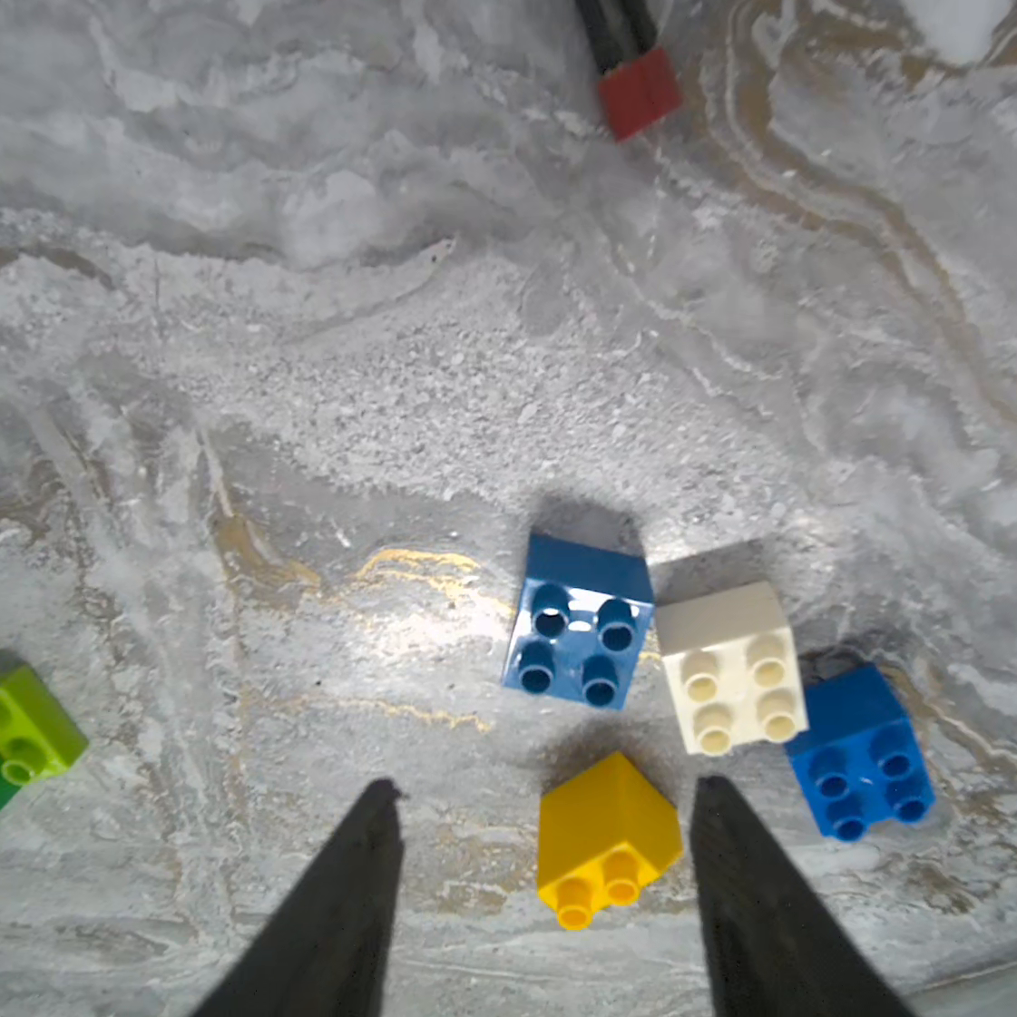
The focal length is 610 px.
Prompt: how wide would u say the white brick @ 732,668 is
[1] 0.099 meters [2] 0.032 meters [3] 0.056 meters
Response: [2] 0.032 meters

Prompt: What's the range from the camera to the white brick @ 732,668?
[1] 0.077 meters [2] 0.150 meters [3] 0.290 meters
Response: [2] 0.150 meters

